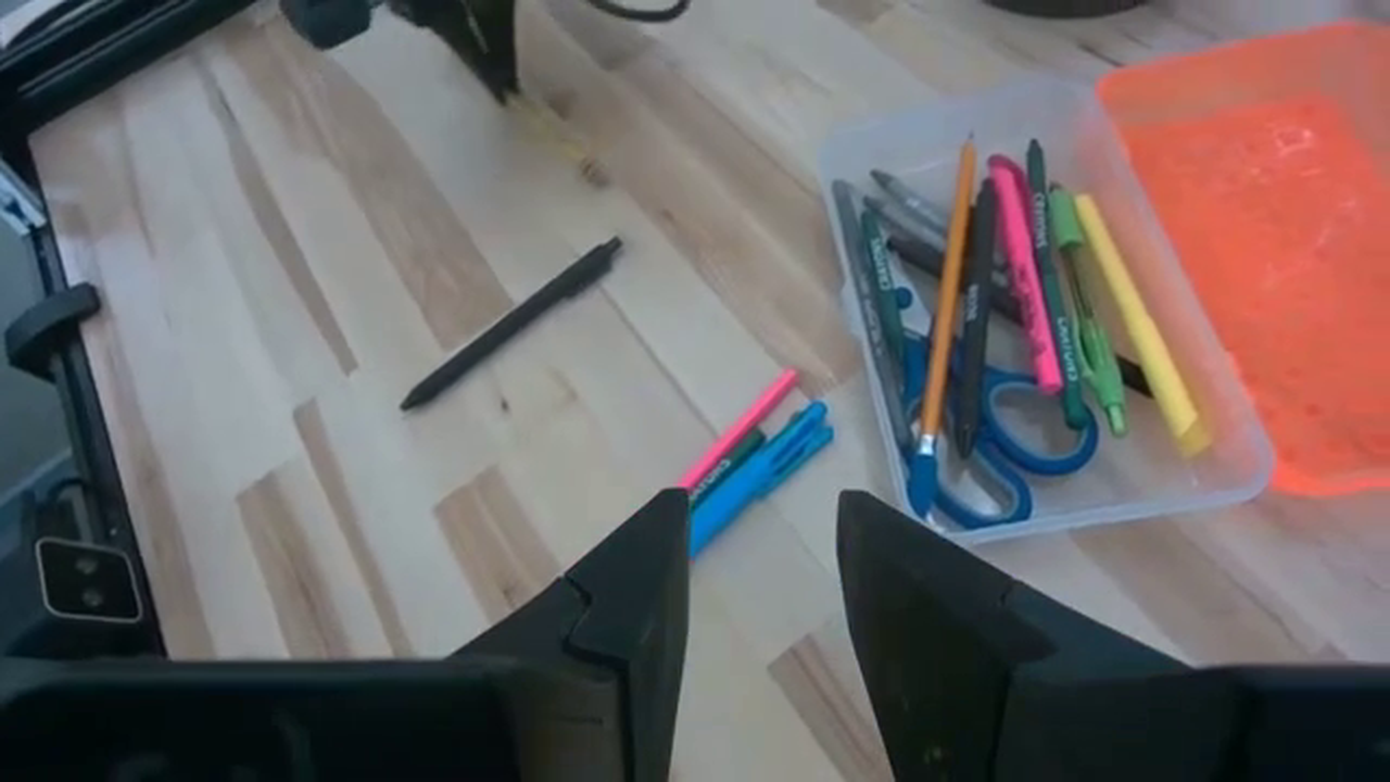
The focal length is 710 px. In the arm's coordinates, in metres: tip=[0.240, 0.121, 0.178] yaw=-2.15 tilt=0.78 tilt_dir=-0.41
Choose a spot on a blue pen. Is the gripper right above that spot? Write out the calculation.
Blue pen: at (804, 435)
Where the gripper would land: (802, 630)
Offset right in the picture ≈ 0.005 m
Offset up in the picture ≈ 0.082 m
Picture right, in the arm's axes = (cos(yaw), sin(yaw)) = (cos(-2.15), sin(-2.15)) = (-0.547, -0.837)
Picture up, in the arm's axes = (-sin(yaw), cos(yaw)) = (0.837, -0.547)
Move = offset right * picture right + offset up * picture up = 0.005 * (-0.547, -0.837) + 0.082 * (0.837, -0.547) = (0.066, -0.049) m
New position = tip + move = (0.240, 0.121) + (0.066, -0.049) = (0.306, 0.072) m
Distance to move = sqrt(0.066^2 + (-0.049)^2) = 0.082 m
Lined up (within 0.02 m)? 0.082 >= 0.02, so no
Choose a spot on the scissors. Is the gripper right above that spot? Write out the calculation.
Scissors: at (1006, 457)
Where the gripper would land: (802, 630)
Offset right in the picture ≈ 0.088 m
Offset up in the picture ≈ 0.066 m
Picture right, in the arm's axes = (cos(yaw), sin(yaw)) = (cos(-2.15), sin(-2.15)) = (-0.547, -0.837)
Picture up, in the arm's axes = (-sin(yaw), cos(yaw)) = (0.837, -0.547)
Move = offset right * picture right + offset up * picture up = 0.088 * (-0.547, -0.837) + 0.066 * (0.837, -0.547) = (0.007, -0.110) m
New position = tip + move = (0.240, 0.121) + (0.007, -0.110) = (0.247, 0.011) m
Distance to move = sqrt(0.007^2 + (-0.110)^2) = 0.110 m
Lined up (within 0.02 m)? 0.110 >= 0.02, so no
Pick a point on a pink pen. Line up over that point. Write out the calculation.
Pink pen: at (1006, 181)
Where the gripper would land: (802, 630)
Offset right in the picture ≈ 0.109 m
Offset up in the picture ≈ 0.205 m
Picture right, in the arm's axes = (cos(yaw), sin(yaw)) = (cos(-2.15), sin(-2.15)) = (-0.547, -0.837)
Picture up, in the arm's axes = (-sin(yaw), cos(yaw)) = (0.837, -0.547)
Move = offset right * picture right + offset up * picture up = 0.109 * (-0.547, -0.837) + 0.205 * (0.837, -0.547) = (0.112, -0.203) m
New position = tip + move = (0.240, 0.121) + (0.112, -0.203) = (0.352, -0.082) m
Distance to move = sqrt(0.112^2 + (-0.203)^2) = 0.232 m
Already lined up (within 0.02 m)? 0.232 >= 0.02, so no
